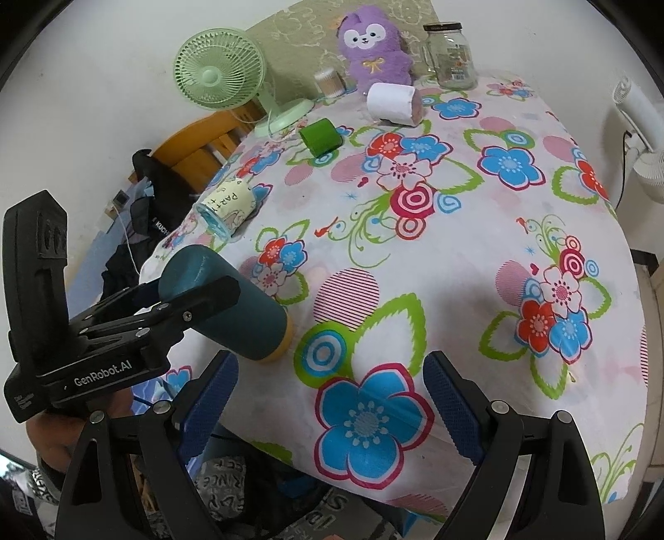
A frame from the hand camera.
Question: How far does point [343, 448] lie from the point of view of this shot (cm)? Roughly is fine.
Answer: 15

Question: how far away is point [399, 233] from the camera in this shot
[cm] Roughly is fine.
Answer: 22

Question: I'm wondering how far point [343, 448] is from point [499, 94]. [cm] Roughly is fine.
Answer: 55

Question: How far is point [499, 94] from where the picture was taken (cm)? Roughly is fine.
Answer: 28

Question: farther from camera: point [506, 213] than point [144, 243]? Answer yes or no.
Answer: No

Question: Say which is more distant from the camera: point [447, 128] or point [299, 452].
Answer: point [447, 128]

